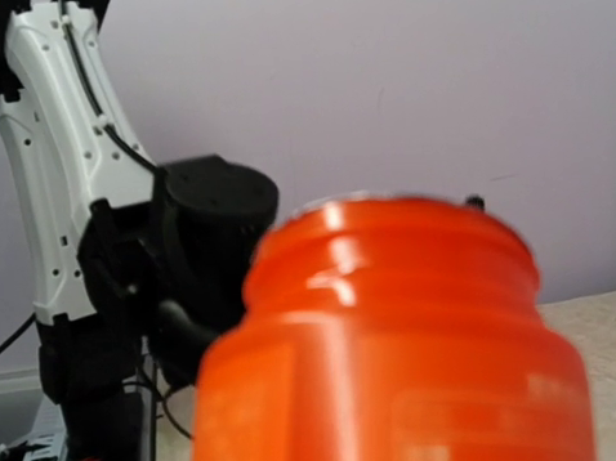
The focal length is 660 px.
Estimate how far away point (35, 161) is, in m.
0.487
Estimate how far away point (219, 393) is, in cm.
7.2
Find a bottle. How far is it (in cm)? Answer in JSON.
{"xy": [394, 408], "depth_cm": 6.0}
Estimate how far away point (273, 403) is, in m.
0.064
